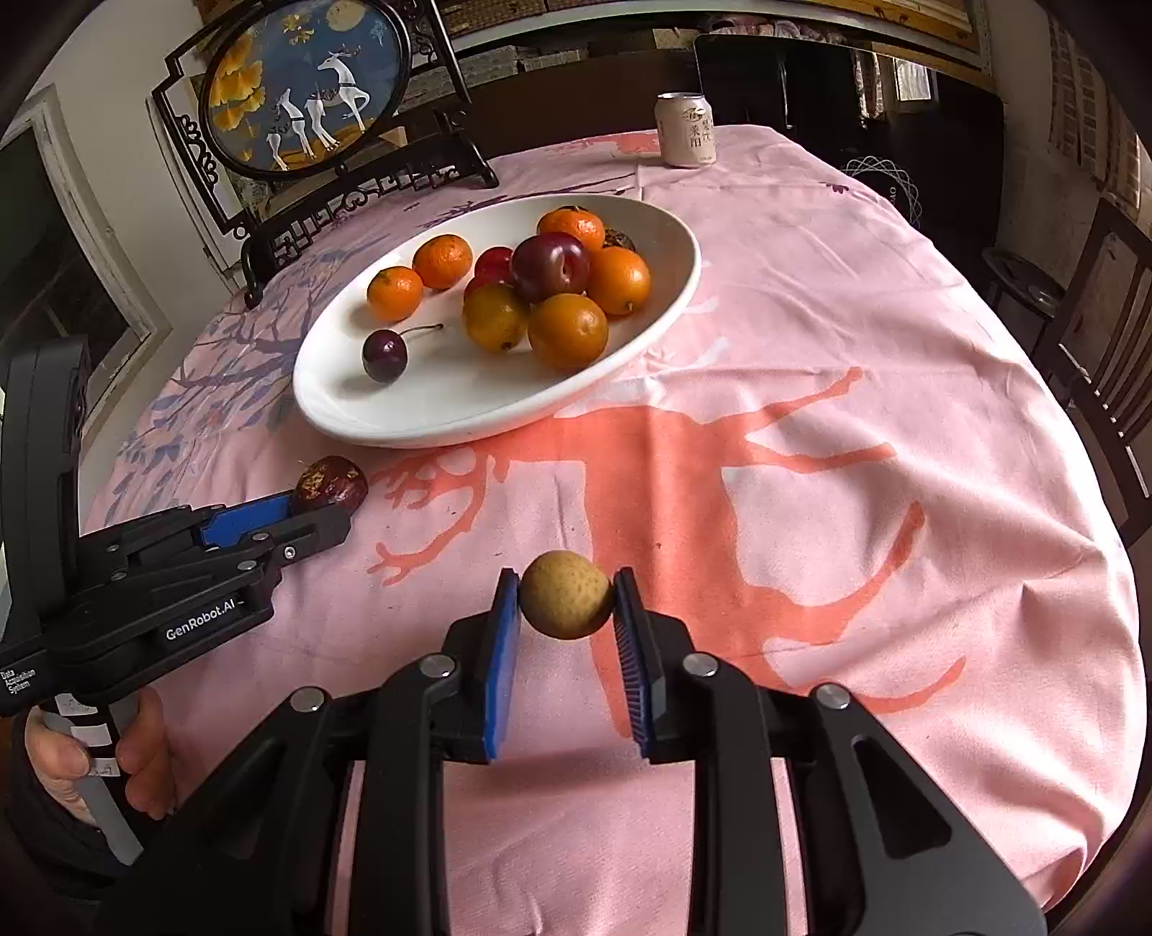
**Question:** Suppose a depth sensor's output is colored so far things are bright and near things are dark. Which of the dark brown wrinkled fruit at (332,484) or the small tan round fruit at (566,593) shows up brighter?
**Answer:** the dark brown wrinkled fruit

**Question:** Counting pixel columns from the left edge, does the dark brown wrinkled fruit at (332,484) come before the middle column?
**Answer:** yes

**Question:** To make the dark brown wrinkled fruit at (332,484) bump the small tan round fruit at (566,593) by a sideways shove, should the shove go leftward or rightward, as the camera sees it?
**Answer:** rightward

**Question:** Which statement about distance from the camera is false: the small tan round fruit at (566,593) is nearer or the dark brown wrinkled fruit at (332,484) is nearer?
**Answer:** the dark brown wrinkled fruit is nearer

